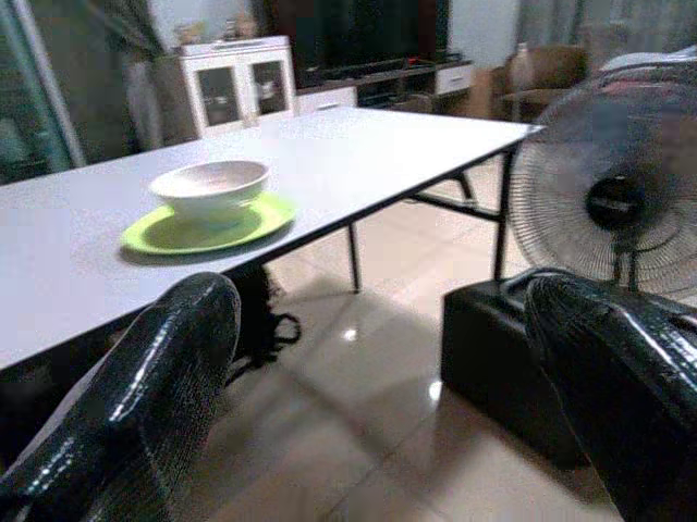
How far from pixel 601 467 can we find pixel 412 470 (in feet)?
3.095

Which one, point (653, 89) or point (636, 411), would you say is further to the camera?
point (653, 89)

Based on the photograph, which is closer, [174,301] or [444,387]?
[174,301]

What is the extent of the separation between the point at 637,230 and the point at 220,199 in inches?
25.36

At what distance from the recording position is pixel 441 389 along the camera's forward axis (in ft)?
3.612

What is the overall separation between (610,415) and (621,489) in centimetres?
1.3

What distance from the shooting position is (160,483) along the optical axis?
6.4cm

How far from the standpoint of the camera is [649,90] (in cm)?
63.6

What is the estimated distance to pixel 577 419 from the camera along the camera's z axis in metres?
0.081

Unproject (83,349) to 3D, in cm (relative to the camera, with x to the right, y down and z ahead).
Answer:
(-23.4, 8.2, 38.5)

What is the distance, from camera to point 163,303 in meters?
0.079

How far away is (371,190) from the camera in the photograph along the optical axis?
64.4 centimetres

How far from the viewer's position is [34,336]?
15.03 inches

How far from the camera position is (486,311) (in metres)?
0.913

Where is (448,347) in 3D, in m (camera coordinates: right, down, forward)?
(0.236, 0.217, 1.050)

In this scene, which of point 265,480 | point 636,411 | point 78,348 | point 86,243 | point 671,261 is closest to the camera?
point 636,411

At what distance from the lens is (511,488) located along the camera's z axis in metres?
0.867

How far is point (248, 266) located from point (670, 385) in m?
0.454

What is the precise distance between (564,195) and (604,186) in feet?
0.213

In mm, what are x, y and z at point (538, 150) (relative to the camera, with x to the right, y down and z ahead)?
(329, -185, 761)

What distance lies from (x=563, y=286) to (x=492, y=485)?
3.101 ft

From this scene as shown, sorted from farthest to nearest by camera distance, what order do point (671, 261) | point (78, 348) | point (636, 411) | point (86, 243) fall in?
point (671, 261) > point (86, 243) > point (78, 348) > point (636, 411)

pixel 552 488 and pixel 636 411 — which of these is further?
pixel 552 488
